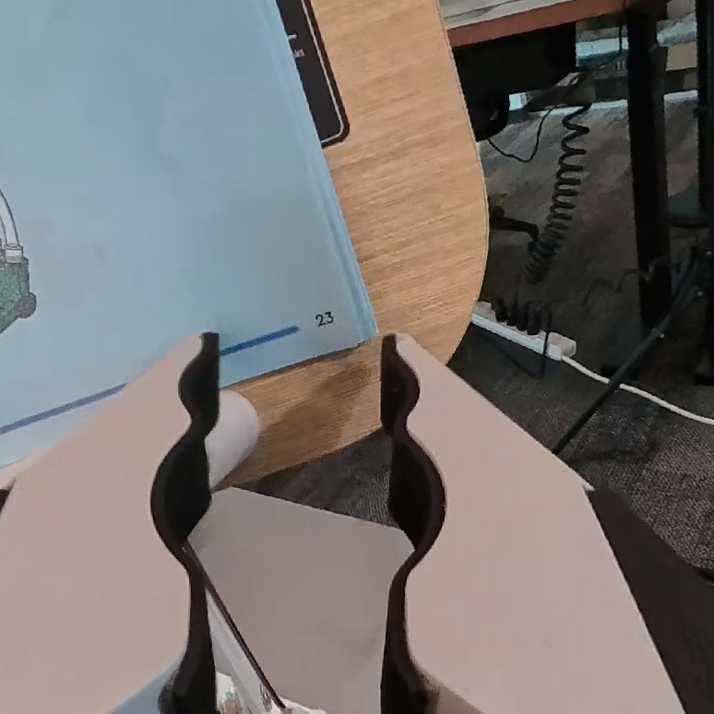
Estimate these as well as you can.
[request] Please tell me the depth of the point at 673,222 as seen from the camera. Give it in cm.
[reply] about 230.6 cm
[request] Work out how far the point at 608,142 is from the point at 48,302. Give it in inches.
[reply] about 127.5 in
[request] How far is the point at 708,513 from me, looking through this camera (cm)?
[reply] about 126.5 cm
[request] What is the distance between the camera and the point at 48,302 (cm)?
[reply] about 14.2 cm
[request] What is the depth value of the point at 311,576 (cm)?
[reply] about 34.1 cm
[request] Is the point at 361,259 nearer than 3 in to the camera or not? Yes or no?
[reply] no
